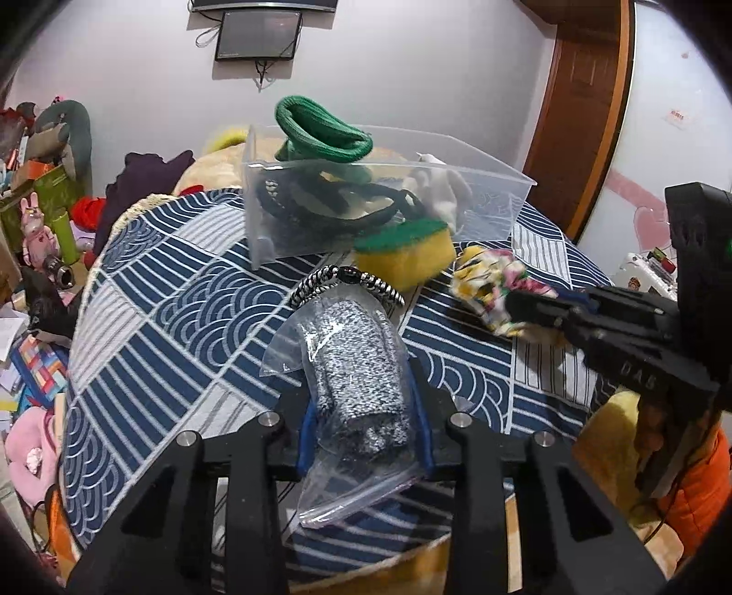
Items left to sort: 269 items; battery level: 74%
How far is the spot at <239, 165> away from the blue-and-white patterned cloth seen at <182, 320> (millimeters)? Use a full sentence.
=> The Euclidean distance from the spot at <239, 165> to the blue-and-white patterned cloth seen at <182, 320> measures 599 millimeters.
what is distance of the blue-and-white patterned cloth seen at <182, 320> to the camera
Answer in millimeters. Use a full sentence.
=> From the lens, the blue-and-white patterned cloth seen at <182, 320> is about 149 millimeters away.
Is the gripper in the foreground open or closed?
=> The gripper is partly open, with its jaws around a bagged item.
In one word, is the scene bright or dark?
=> Bright
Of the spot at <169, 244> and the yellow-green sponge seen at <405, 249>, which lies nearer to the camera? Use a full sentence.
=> Between the spot at <169, 244> and the yellow-green sponge seen at <405, 249>, the one closer to the camera is the yellow-green sponge seen at <405, 249>.
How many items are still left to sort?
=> 269 items
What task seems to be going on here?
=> sorting household items
